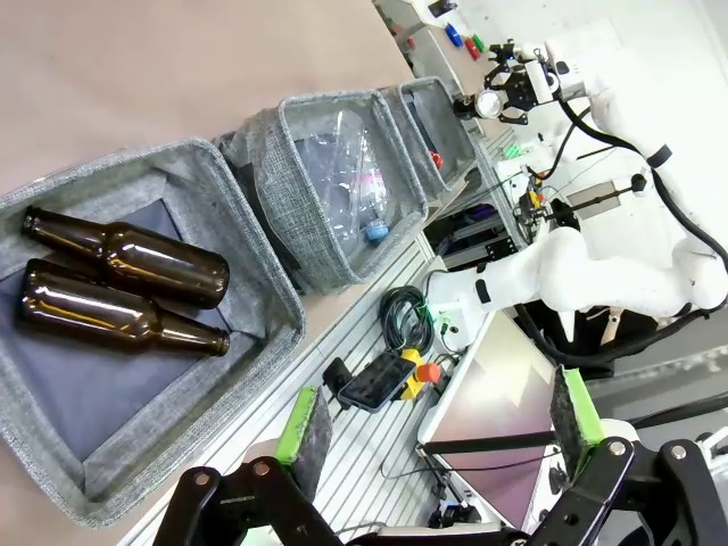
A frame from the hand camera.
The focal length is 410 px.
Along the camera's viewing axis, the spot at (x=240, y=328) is 0.411m out.
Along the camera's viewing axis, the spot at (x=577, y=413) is 0.102m out.
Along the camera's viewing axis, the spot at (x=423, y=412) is 0.873m out.
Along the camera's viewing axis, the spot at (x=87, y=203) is 0.306m out.
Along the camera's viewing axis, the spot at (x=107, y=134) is 0.342m out.
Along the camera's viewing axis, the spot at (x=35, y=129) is 0.278m out.
